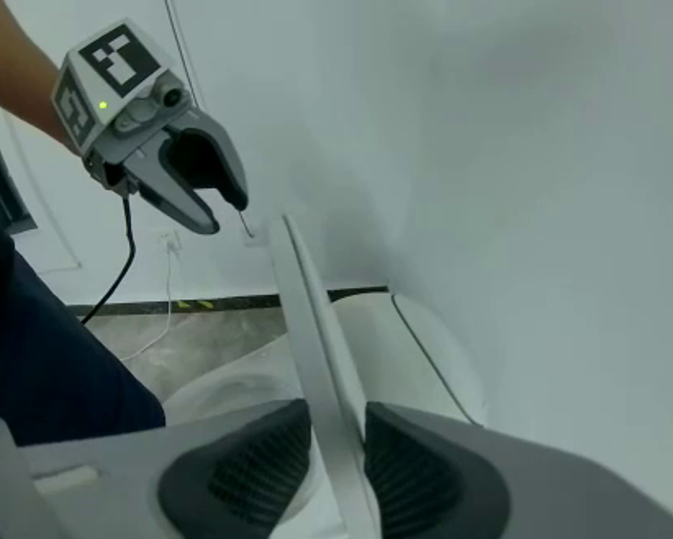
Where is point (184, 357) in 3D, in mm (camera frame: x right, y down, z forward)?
(-678, 389, 966)

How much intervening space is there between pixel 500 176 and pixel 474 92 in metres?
0.249

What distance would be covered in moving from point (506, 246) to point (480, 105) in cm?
35.9

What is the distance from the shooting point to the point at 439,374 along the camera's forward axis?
12.80 inches

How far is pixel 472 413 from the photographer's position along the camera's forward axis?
0.971ft

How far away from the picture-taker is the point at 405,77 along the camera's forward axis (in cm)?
64.1

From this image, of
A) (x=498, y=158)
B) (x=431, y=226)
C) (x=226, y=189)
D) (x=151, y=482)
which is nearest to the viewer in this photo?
(x=151, y=482)

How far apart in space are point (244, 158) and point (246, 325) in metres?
0.734

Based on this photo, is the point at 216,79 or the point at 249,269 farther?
the point at 249,269

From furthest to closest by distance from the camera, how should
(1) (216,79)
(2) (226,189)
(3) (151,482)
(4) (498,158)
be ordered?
(1) (216,79) → (4) (498,158) → (2) (226,189) → (3) (151,482)

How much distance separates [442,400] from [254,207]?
0.825 meters

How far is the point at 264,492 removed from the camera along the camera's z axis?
0.070m

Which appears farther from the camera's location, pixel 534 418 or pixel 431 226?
pixel 431 226

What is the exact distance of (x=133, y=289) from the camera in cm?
100.3

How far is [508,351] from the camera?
477mm

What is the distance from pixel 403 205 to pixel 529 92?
62.6 centimetres

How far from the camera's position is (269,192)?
83.8cm

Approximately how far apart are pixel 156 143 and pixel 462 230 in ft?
2.269

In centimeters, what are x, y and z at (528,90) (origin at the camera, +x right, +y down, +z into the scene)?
(38.4, -36.4, 36.6)

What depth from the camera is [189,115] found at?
0.199 meters

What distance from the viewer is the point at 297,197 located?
87.1cm

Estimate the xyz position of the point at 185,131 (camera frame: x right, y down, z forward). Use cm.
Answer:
(-14.5, -13.4, 20.3)

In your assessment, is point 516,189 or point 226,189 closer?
point 226,189
